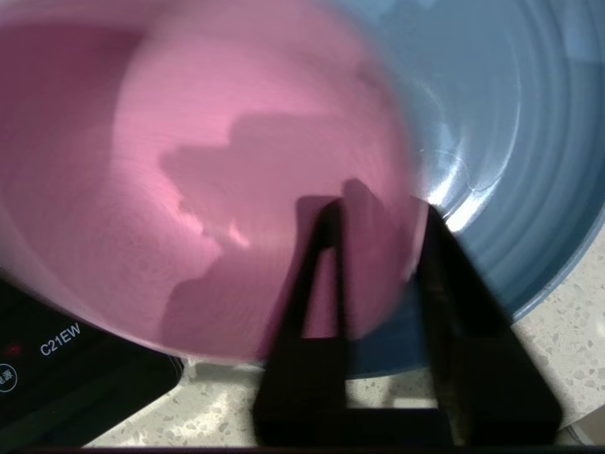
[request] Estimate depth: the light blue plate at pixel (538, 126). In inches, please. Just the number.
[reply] 6.0
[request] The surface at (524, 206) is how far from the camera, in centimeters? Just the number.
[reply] 15.3
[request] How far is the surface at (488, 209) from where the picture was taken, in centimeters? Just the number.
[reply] 15.8
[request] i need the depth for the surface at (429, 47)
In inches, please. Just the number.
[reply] 6.4
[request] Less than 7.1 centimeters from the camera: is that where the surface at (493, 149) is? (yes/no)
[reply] no
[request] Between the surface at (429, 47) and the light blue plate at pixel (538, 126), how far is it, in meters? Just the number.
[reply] 0.054
